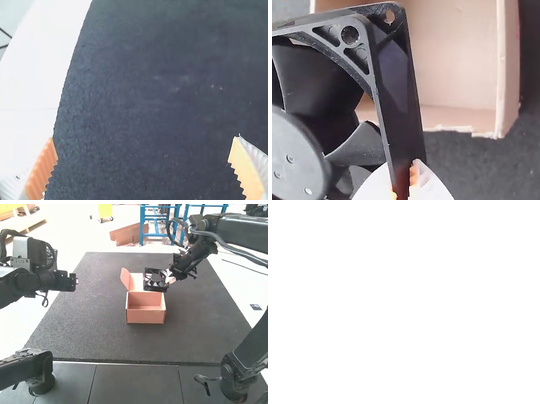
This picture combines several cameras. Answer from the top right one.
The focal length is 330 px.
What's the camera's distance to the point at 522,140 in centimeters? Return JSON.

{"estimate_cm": 29.7}

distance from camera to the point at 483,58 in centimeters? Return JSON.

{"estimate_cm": 30.5}

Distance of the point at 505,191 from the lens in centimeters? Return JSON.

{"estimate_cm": 31.0}

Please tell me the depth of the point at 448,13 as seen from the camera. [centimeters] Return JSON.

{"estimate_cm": 31.6}

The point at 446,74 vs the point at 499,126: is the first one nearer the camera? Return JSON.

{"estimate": false}

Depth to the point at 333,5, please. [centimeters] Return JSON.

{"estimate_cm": 30.2}

